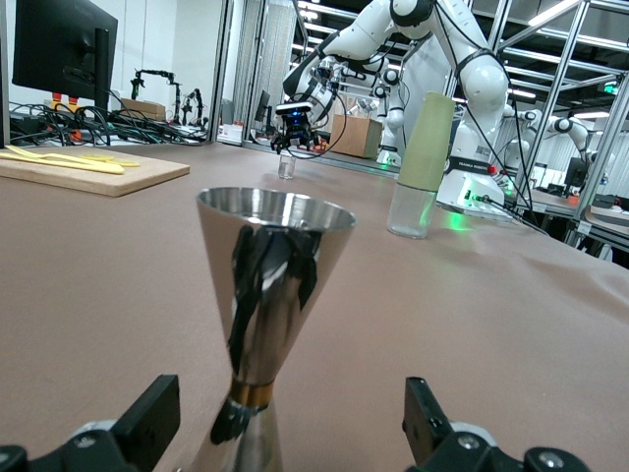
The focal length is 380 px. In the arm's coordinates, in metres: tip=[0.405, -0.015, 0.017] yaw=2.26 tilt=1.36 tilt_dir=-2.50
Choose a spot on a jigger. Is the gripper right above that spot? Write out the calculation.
Jigger: pixel (270, 295)
Where the gripper would land: (283, 443)
Offset right in the picture ≈ -0.013 m
Offset up in the picture ≈ -0.046 m (measured parallel to the ground, though from here the point appears above the landing spot)
Picture right, in the arm's axes = (cos(yaw), sin(yaw)) = (cos(2.26), sin(2.26)) = (-0.636, 0.772)
Picture up, in the arm's axes = (-sin(yaw), cos(yaw)) = (-0.772, -0.636)
Move = offset right · picture right + offset up · picture up = -0.013 · (-0.636, 0.772) + (-0.046) · (-0.772, -0.636) = (0.044, 0.019) m
Goal = tip + move = (0.405, -0.015) + (0.044, 0.019) = (0.449, 0.004) m
Distance to move = √(0.044² + 0.019²) = 0.048 m
Lined up (within 0.02 m)? 0.048 ≥ 0.02, so no
